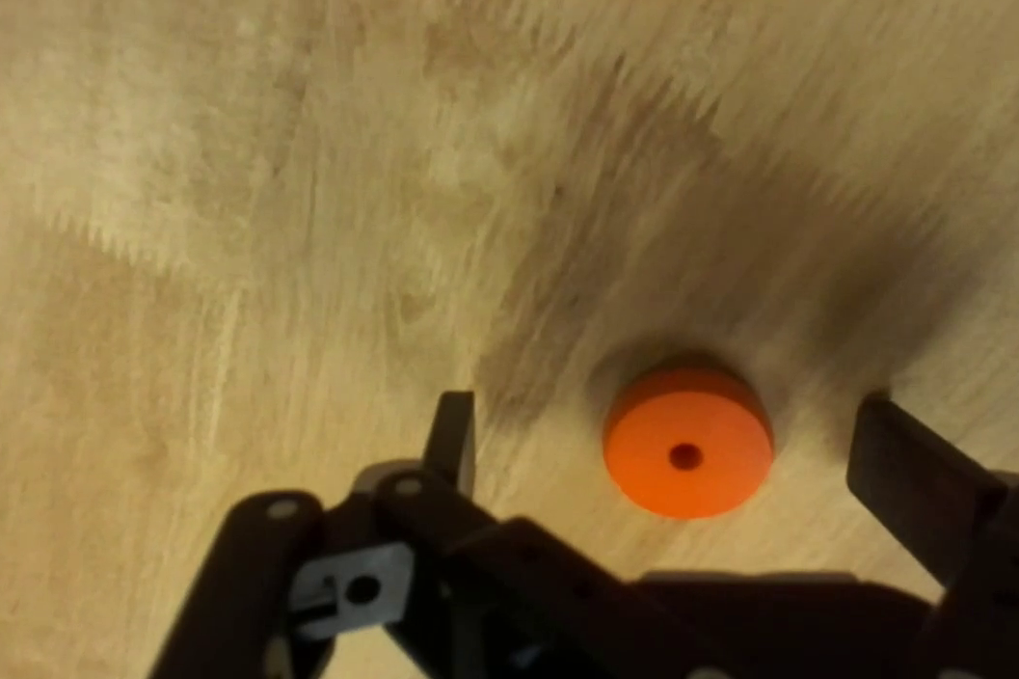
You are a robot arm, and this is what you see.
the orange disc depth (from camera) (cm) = 15.6
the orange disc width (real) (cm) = 3.6
